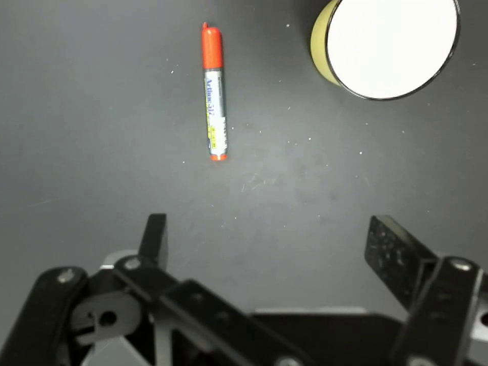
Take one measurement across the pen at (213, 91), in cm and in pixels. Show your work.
True size ~ 13.3 cm
Edge pixels: (210, 26), (218, 160)
Size in the image = sqrt((218 - 210)**2 + (160 - 26)**2) = 134 px
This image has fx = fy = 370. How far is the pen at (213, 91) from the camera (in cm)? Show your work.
Distance = focal length * true size / size in the image = 370 * 13.3 / 134 = 36.7 cm
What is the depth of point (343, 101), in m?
0.385
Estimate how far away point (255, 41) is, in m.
0.371
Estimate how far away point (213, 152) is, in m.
0.398
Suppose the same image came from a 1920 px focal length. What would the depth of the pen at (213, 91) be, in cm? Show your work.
Distance = focal length * true size / size in the image = 1920 * 13.3 / 134 = 190.6 cm
